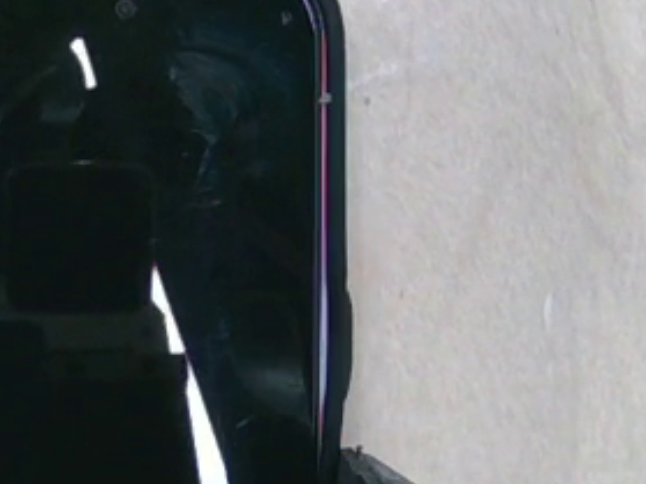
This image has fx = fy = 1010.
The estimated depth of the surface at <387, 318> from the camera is 16.1 centimeters.
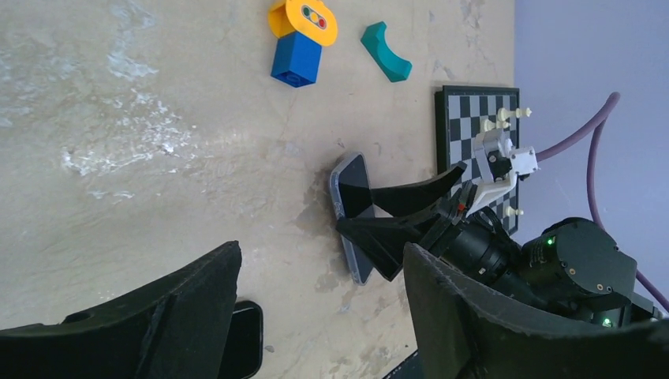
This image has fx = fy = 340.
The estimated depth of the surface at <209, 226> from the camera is 29.9 centimeters.
